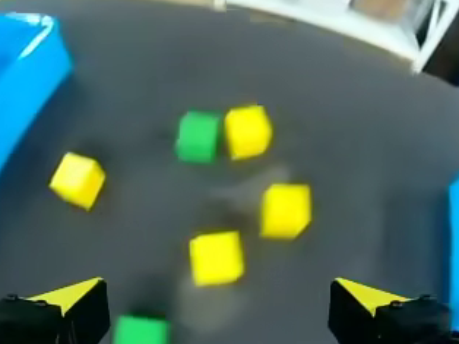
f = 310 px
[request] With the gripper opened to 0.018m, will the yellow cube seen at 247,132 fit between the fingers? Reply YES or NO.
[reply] NO
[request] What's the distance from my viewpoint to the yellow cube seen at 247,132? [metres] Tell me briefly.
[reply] 0.250m.
